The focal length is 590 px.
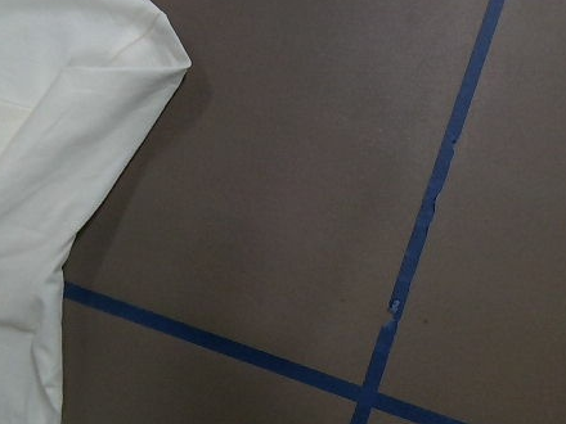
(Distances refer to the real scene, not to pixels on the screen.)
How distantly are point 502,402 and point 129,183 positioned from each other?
0.911 feet

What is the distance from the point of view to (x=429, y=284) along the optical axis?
1.267 feet

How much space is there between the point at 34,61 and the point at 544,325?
0.38m

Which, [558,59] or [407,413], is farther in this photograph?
[558,59]

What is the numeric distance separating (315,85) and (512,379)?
0.751 ft

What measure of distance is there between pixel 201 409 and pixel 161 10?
0.872ft

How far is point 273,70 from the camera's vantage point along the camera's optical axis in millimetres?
401

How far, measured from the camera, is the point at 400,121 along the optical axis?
0.40 metres

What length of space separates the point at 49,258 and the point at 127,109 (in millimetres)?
109

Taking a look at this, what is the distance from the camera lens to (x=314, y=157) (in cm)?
39.5

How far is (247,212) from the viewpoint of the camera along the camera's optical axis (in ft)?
1.28

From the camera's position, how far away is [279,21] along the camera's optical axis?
405 millimetres

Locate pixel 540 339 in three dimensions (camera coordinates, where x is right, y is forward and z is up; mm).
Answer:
(165, 384, -82)

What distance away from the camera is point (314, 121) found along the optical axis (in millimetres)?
397

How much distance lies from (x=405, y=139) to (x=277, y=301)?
137 mm

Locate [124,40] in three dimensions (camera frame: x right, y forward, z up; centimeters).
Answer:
(-10.8, 40.0, 11.7)

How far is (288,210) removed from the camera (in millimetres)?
391

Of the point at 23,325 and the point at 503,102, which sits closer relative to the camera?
the point at 23,325

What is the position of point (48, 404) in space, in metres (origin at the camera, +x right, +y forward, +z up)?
(-0.145, 0.370, -0.119)

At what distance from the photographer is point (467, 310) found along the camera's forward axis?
385 mm
